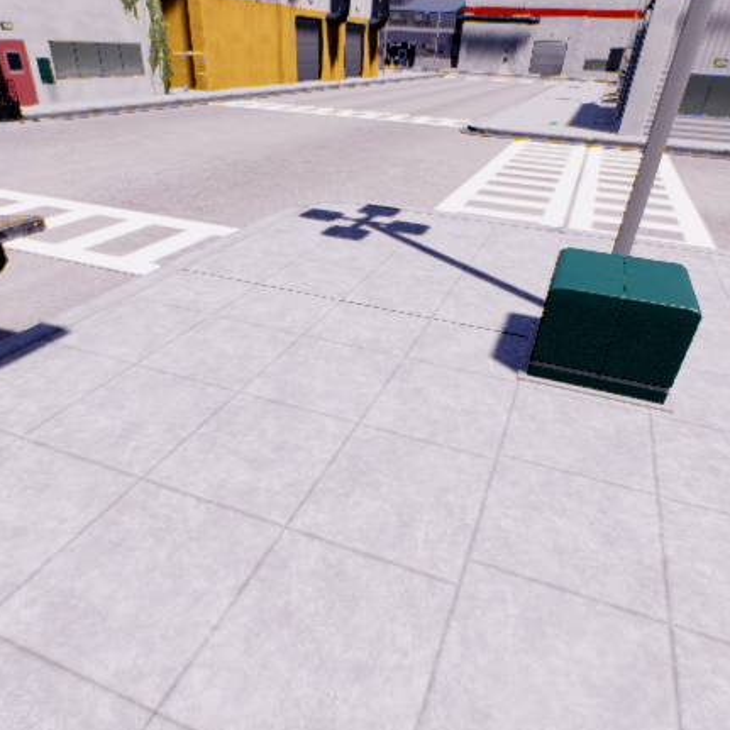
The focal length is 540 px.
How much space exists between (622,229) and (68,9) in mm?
29021

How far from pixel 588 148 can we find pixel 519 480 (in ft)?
74.3

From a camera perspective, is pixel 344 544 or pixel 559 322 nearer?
pixel 344 544

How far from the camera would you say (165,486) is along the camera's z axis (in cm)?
402

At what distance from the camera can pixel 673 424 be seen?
5146 millimetres

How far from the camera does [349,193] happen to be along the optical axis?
1405 cm

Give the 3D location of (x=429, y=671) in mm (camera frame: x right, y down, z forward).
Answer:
(354, 1701, 2853)

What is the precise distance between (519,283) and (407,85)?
177 feet

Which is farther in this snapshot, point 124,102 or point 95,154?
point 124,102

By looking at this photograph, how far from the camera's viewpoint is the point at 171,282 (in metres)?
7.66

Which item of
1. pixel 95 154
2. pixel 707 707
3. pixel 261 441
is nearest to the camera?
pixel 707 707

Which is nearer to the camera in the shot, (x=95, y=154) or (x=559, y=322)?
(x=559, y=322)

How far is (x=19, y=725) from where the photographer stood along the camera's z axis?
2.47 meters

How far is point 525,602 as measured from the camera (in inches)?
129

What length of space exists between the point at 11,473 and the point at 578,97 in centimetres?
5254

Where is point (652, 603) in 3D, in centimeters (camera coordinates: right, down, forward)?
(181, 151, 332)

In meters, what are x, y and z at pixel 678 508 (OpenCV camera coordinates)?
(2.39, 1.12, 4.11)

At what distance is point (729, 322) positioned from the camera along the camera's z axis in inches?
290

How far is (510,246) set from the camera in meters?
9.88

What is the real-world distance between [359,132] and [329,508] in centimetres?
2286

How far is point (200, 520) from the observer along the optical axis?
3.74 m

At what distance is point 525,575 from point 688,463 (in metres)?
2.13

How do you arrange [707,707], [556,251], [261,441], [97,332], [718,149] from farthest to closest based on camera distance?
[718,149] → [556,251] → [97,332] → [261,441] → [707,707]
